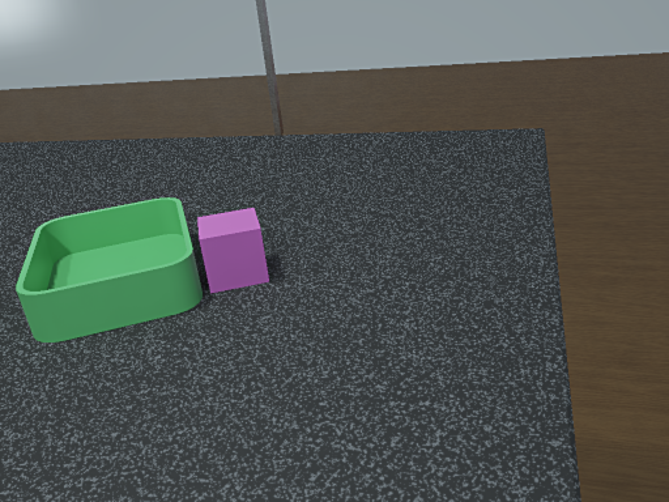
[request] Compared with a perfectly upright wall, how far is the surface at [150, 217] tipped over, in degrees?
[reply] approximately 0°
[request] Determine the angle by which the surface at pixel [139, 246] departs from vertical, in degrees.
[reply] approximately 89°
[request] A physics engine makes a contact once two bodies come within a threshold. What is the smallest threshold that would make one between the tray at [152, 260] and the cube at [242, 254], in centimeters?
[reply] approximately 0.4 cm
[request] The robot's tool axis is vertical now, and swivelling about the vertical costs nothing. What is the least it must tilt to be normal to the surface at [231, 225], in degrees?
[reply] approximately 0°
